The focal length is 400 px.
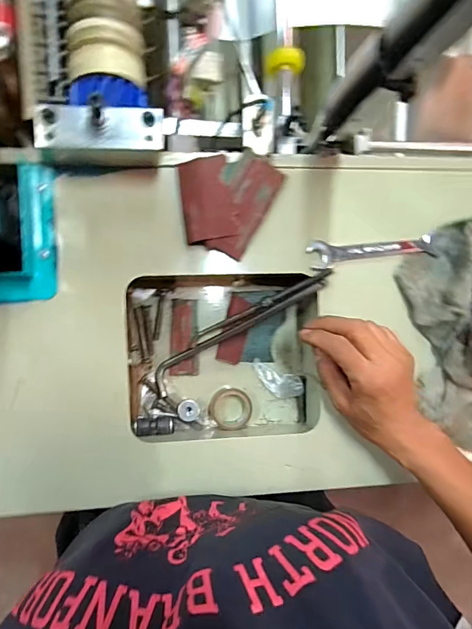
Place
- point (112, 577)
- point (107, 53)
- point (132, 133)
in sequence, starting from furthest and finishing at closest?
1. point (107, 53)
2. point (132, 133)
3. point (112, 577)

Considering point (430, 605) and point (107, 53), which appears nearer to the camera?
point (430, 605)

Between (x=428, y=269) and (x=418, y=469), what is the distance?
19.8 centimetres

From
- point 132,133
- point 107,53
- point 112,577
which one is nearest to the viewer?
point 112,577

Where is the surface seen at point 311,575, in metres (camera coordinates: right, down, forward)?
(0.044, 0.154, 0.226)

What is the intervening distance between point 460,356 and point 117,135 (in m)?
0.377

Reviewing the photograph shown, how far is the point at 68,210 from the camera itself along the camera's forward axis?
1.182ft

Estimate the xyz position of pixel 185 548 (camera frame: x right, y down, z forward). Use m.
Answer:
(-0.037, 0.170, 0.272)

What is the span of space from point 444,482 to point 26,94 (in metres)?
0.577

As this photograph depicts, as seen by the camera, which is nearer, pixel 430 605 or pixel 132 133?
pixel 430 605

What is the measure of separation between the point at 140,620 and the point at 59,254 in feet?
0.969

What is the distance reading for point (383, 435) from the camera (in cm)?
37.3

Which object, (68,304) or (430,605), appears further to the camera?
(68,304)

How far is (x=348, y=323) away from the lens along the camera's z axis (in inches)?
14.97

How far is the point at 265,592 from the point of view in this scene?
0.222m

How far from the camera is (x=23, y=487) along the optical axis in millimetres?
345

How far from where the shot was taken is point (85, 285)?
0.366 meters

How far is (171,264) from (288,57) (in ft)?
0.991

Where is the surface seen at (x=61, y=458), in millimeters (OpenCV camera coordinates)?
(-167, 138, 359)

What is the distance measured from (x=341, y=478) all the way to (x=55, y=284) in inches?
13.31

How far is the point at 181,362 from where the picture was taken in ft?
1.404

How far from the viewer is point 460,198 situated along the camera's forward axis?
0.494m

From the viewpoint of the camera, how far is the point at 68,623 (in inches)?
8.19
